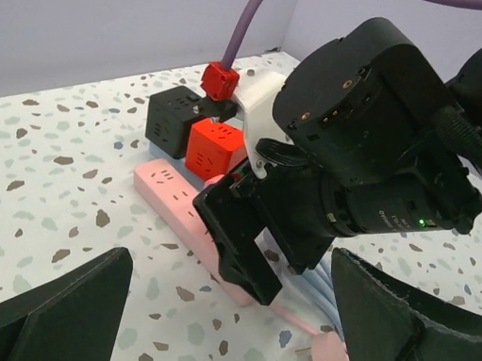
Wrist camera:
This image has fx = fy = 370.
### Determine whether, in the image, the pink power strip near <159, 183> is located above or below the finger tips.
The pink power strip near <159, 183> appears above the finger tips in the image.

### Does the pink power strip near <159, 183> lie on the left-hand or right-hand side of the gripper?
Left, as far as I can tell.

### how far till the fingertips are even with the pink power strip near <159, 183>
Roughly 20.5 cm ahead of the tips.

